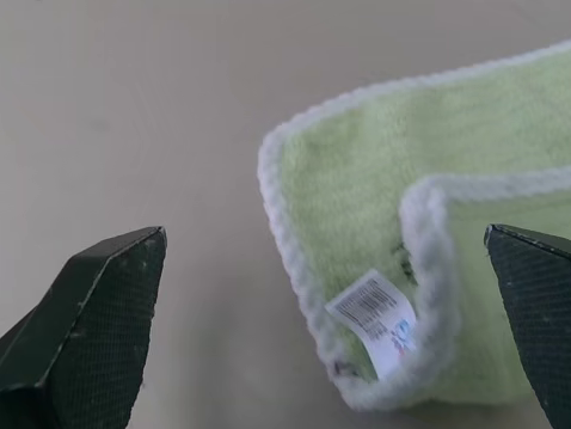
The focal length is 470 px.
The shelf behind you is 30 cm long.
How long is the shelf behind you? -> The shelf behind me is 30 cm long.
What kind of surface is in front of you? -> It is a plain, smooth-looking greyish-beige surface.
Range to pixel column 238, row 345? (in metres) -> 0.139
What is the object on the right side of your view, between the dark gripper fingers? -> It is a light green cloth with a thick white stitched edge, partly folded over.
Find the depth of pixel column 509, row 270. (in metres) -> 0.094
distance from the white label @ column 374, row 320 to pixel column 526, row 341? (in metres) -> 0.044
Camera-to-pixel column 360, row 172 range? (in metres) -> 0.153
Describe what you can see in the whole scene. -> A light green cloth with white edging lies partly folded on a plain greyish-beige surface, with a small white tag showing a barcode near its lower corner. Two dark, textured gripper fingers come into view at the lower left and right edges.
